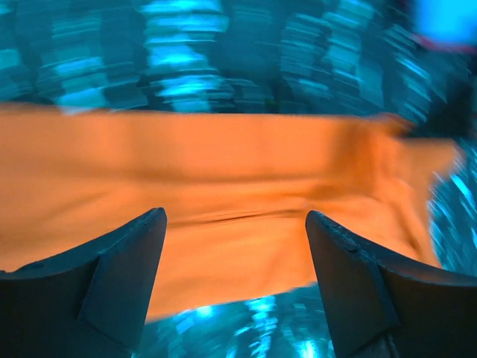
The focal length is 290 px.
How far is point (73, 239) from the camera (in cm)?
26.1
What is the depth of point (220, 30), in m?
0.318
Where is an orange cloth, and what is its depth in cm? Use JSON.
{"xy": [237, 180], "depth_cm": 31.9}
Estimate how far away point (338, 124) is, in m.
0.367
